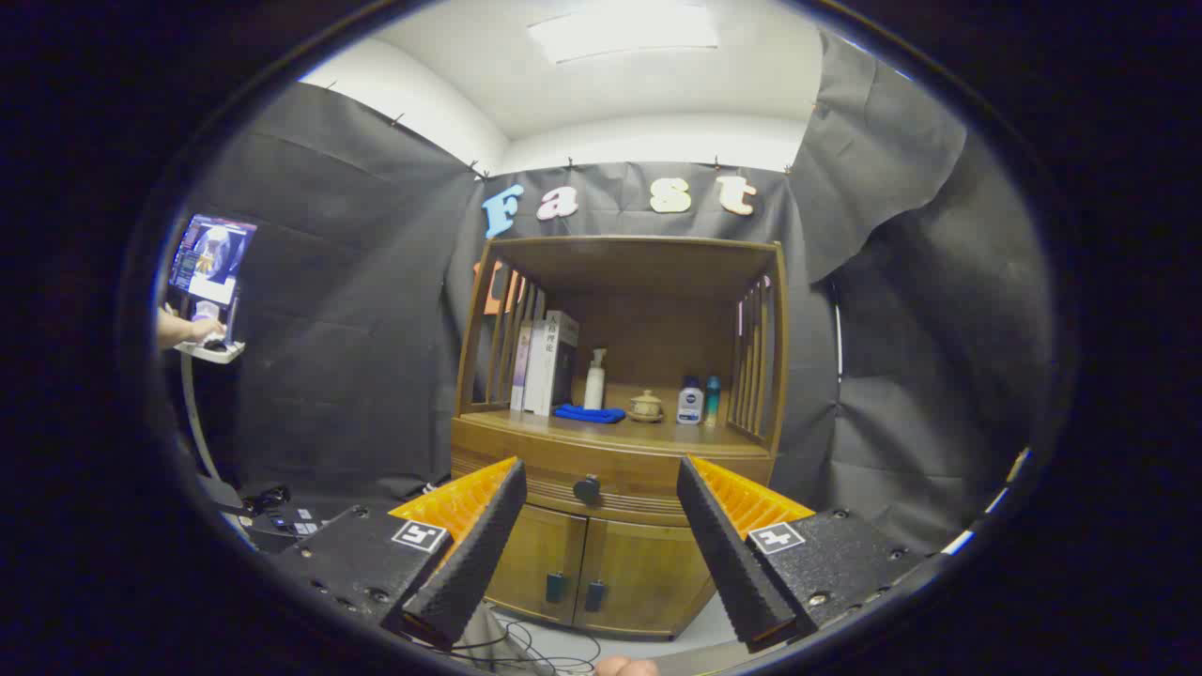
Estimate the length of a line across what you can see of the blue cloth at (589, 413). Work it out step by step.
Real span ≈ 15.1 cm
Edges: (555, 410), (623, 417)
Apparent span = √((623 − 555)² + (417 − 410)²) = 68 px
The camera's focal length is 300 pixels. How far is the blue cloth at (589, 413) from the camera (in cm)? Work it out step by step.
Distance from the camera = focal length × real span / apparent span = 300 × 15.1 / 68 = 66.6 cm
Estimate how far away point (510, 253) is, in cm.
58.2
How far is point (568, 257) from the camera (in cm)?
58.8
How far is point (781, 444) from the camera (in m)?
0.814
